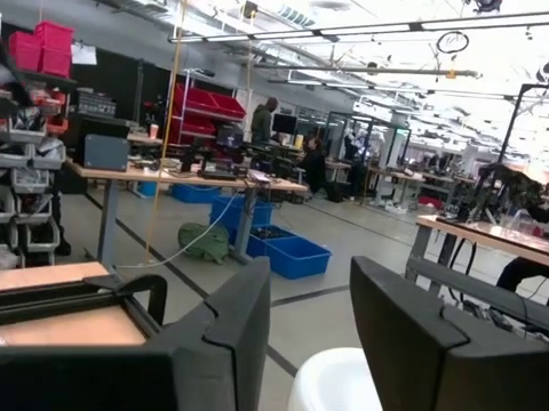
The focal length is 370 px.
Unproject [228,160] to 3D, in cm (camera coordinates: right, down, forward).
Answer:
(-36.8, -35.9, 294.8)

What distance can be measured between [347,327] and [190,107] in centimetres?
352.9

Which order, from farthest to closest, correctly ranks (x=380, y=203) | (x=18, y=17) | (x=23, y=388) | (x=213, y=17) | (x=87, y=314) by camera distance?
(x=380, y=203)
(x=213, y=17)
(x=18, y=17)
(x=87, y=314)
(x=23, y=388)

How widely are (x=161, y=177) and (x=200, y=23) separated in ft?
12.752

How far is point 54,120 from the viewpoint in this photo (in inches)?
75.17

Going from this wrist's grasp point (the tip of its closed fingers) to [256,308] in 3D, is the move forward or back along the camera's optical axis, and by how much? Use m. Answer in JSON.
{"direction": "back", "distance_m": 0.035}

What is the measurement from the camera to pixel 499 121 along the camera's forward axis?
4909 millimetres

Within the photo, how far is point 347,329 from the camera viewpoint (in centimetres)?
241.7

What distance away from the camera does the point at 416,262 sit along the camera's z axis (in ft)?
8.298

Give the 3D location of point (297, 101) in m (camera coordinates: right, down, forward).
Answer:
(0.368, -1.637, 5.789)

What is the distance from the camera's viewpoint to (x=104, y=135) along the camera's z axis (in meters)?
2.063

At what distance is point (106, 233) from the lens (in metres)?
2.511

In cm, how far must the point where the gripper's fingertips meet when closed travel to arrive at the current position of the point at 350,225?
524.2

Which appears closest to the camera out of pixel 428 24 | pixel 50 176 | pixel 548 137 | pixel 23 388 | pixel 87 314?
pixel 23 388

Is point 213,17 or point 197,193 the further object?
point 213,17

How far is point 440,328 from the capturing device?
0.063 metres

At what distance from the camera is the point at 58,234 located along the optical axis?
81.56 inches

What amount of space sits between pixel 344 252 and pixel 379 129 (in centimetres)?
258.5

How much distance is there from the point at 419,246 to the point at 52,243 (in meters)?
2.280

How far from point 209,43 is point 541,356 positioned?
595.0cm

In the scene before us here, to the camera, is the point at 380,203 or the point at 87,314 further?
the point at 380,203

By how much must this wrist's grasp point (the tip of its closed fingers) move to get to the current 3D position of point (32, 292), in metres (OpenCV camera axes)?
(-0.395, 0.120, 0.471)

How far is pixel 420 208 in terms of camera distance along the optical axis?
591.7 centimetres

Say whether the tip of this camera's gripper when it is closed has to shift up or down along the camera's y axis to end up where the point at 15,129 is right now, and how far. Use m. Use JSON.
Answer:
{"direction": "up", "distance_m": 0.386}

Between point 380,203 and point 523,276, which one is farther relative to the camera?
point 380,203

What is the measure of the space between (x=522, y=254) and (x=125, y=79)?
452.4 centimetres

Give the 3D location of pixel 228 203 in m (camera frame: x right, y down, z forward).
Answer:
(-0.419, -0.015, 3.358)
